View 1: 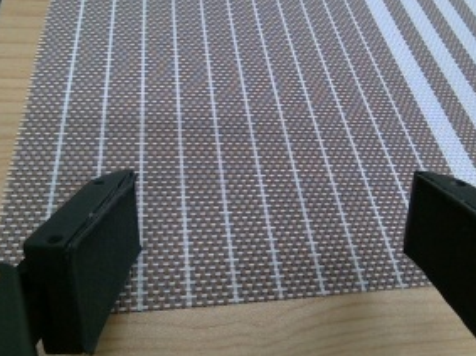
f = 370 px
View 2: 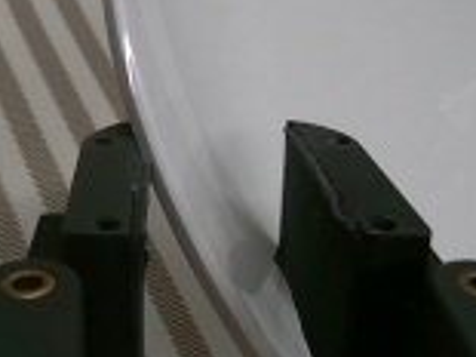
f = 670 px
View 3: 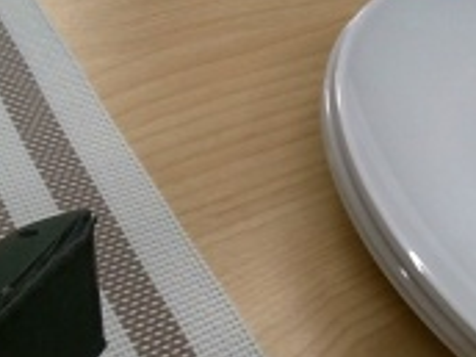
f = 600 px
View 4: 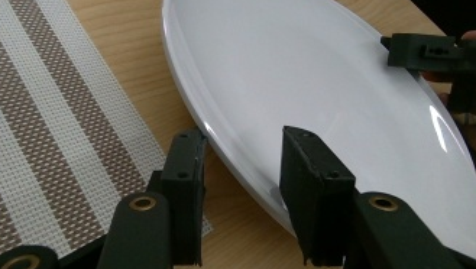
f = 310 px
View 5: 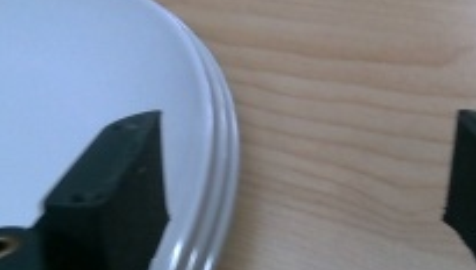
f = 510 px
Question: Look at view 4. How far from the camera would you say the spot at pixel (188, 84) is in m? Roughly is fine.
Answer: 0.10

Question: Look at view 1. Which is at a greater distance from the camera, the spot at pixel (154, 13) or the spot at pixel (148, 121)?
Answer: spot at pixel (154, 13)

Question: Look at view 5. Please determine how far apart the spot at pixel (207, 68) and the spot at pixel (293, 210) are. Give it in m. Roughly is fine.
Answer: 0.05

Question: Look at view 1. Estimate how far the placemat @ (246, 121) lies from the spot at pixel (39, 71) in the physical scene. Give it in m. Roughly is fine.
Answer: 0.08

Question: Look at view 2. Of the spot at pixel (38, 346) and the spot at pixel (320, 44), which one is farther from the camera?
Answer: spot at pixel (320, 44)

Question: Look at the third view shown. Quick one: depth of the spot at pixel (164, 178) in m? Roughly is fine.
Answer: 0.17

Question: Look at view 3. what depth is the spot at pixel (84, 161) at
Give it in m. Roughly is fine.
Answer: 0.17

